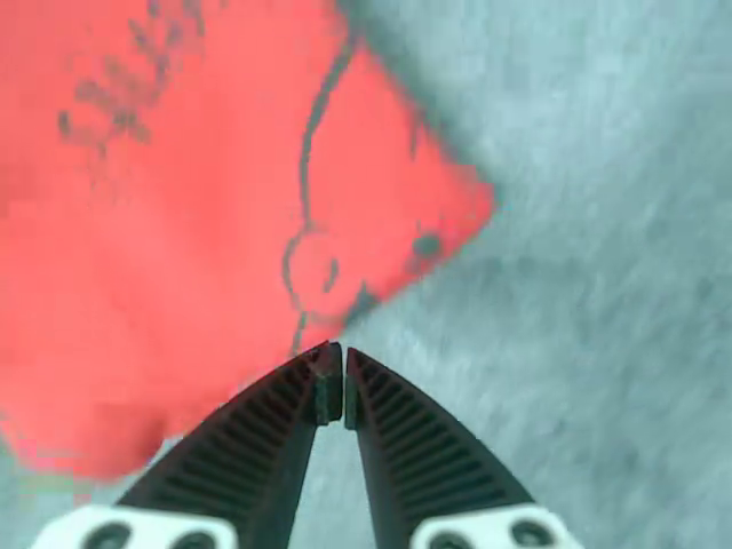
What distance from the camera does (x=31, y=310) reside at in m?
0.164

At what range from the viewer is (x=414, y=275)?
163 mm

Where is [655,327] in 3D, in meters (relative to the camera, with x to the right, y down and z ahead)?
(0.094, 0.018, 0.175)

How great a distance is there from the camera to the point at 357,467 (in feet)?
0.648

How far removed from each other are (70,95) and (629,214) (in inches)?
6.49

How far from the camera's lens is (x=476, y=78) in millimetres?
142

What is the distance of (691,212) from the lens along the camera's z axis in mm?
158

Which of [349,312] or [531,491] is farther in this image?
[531,491]

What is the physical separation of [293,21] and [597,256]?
0.113m

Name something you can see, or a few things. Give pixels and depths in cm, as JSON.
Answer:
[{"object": "red shirt", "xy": [196, 219], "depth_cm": 15.6}]

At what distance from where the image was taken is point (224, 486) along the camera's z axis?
8.4 cm

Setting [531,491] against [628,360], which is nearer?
[628,360]

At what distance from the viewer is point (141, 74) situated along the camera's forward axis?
14.0cm

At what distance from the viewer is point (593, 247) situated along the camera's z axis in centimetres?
16.2

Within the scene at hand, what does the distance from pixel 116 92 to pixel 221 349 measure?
0.083 meters

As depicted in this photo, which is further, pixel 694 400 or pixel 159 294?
pixel 694 400

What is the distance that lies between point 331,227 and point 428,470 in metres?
0.087

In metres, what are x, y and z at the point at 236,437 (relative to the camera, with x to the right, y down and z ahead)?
(-0.026, 0.030, 0.096)
